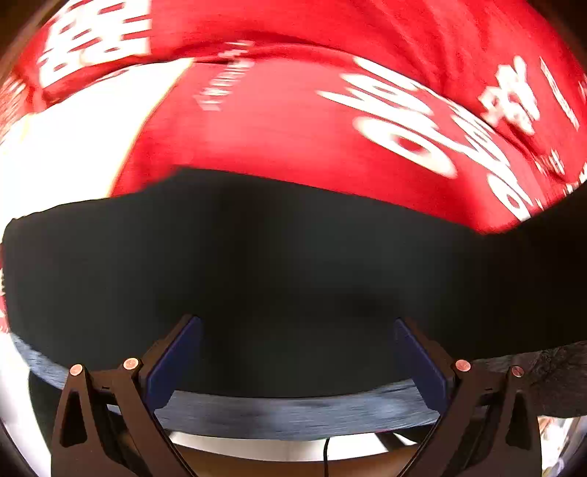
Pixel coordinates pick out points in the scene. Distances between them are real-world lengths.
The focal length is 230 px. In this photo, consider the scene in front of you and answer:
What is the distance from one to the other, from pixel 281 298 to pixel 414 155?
194mm

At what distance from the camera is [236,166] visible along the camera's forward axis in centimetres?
18.0

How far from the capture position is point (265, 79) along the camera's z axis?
9.73 inches

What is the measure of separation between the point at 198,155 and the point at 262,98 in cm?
11.1

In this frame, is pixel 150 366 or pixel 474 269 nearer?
pixel 150 366

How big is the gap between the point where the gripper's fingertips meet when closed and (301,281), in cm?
1.8

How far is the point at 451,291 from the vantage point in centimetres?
14.9

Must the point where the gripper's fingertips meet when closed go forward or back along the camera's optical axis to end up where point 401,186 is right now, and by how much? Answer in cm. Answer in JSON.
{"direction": "forward", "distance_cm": 5.0}

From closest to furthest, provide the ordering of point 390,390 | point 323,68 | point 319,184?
point 390,390, point 319,184, point 323,68

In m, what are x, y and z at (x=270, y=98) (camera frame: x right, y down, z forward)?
(-0.030, -0.178, 0.223)

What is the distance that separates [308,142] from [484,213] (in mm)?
204

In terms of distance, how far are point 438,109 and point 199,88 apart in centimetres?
37.0

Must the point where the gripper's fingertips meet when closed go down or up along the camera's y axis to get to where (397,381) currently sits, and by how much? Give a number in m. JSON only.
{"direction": "down", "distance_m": 0.057}

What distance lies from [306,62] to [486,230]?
34.5cm

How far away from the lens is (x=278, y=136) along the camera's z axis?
0.193m

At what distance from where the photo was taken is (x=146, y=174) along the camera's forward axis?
178 millimetres

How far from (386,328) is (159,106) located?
0.346 m

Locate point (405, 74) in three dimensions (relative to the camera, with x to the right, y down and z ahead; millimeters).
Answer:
(190, -306, 271)

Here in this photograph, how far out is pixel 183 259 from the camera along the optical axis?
134mm

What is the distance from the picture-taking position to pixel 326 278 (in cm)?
14.2

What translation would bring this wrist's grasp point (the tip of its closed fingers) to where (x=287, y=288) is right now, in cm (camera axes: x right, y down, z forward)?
(-0.5, -1.2, 0.7)

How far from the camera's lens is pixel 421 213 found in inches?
6.48

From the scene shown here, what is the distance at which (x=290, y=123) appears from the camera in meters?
0.202

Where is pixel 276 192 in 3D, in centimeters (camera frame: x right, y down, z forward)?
(-1.3, -4.0, 15.4)

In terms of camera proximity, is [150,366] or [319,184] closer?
[150,366]

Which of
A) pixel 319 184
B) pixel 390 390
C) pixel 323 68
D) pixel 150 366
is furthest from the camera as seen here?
pixel 323 68

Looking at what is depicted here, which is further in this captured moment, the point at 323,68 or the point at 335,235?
the point at 323,68
